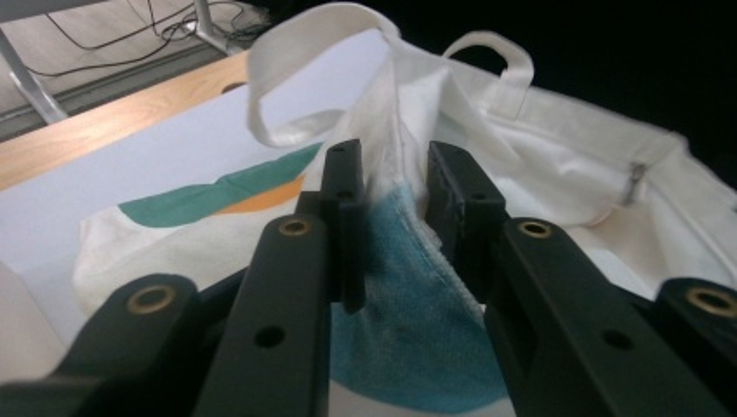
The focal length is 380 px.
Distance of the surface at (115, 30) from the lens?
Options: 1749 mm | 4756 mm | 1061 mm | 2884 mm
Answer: 1749 mm
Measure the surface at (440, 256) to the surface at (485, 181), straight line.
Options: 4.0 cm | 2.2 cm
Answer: 2.2 cm
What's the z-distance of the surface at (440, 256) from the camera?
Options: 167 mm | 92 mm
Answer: 92 mm
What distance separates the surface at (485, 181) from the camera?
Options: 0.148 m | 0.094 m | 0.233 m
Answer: 0.094 m
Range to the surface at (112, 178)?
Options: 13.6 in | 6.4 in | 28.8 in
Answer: 13.6 in
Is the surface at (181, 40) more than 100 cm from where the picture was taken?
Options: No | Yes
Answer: Yes
